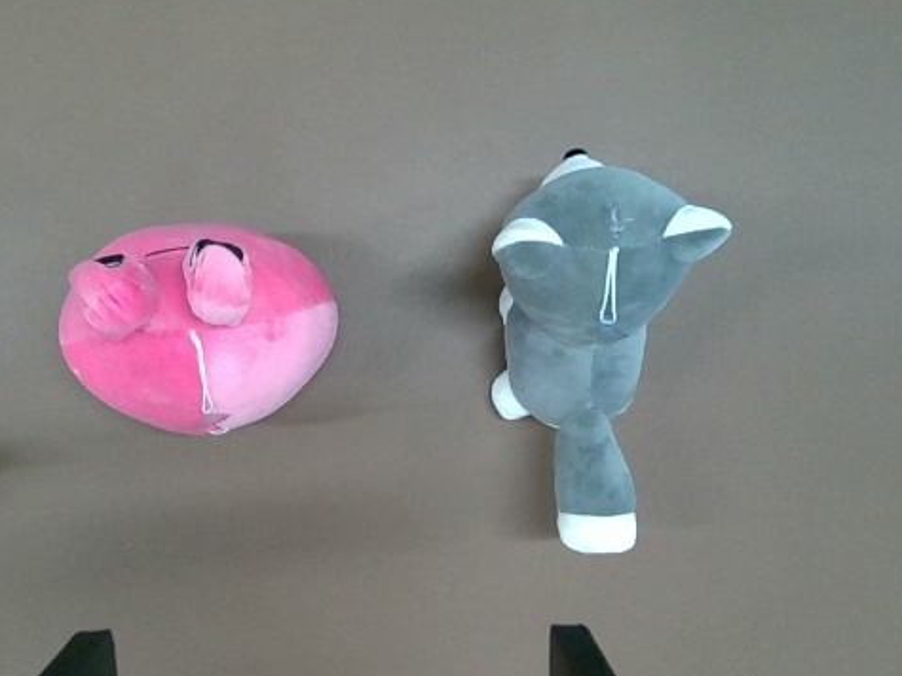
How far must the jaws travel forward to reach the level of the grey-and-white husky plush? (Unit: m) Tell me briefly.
Still 0.292 m.
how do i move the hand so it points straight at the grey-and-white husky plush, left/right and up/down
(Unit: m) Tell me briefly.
I'd say 0.144 m to the right and 0.067 m up.
